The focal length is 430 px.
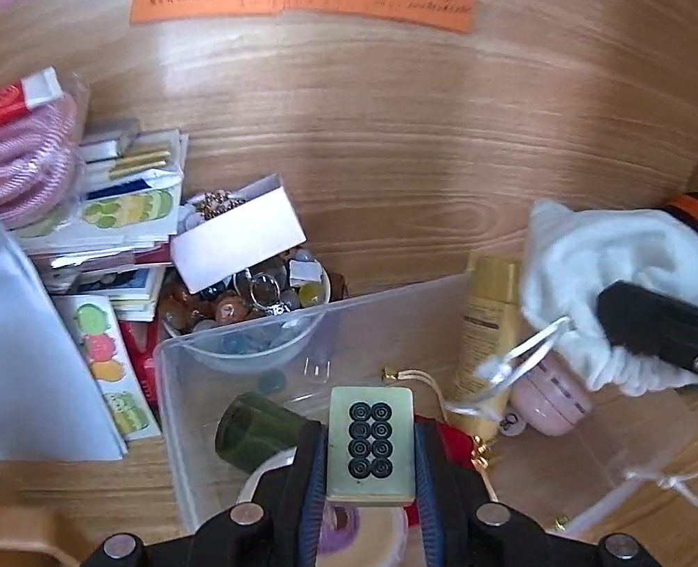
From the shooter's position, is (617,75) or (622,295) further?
(617,75)

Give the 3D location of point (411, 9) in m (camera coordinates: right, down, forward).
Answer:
(0.036, -0.171, 0.223)

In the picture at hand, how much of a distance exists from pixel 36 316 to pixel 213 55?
0.171 m

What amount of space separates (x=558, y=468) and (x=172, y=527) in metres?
0.237

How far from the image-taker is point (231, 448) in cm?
20.0

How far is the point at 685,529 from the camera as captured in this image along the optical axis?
187 millimetres

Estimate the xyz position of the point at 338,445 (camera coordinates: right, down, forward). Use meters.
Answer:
(-0.003, 0.044, 0.110)

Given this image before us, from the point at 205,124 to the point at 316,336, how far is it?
149 mm

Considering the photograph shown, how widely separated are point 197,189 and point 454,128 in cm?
18.3

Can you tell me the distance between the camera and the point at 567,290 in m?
0.120

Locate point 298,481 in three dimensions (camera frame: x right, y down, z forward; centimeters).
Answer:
(-1.2, 4.4, 8.7)

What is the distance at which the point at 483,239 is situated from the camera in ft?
1.169

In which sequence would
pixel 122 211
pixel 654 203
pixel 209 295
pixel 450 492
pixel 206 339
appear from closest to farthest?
1. pixel 450 492
2. pixel 122 211
3. pixel 206 339
4. pixel 209 295
5. pixel 654 203

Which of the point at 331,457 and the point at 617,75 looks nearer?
the point at 331,457

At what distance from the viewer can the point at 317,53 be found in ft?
0.764

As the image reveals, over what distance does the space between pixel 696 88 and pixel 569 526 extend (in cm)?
41.7

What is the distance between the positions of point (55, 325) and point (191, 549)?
0.140m

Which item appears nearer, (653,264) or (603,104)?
(653,264)

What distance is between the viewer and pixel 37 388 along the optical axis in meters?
0.175

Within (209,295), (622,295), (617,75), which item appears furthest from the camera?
(617,75)

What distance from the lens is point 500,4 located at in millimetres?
228

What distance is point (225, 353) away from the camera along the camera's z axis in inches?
8.60

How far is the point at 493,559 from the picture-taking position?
63mm
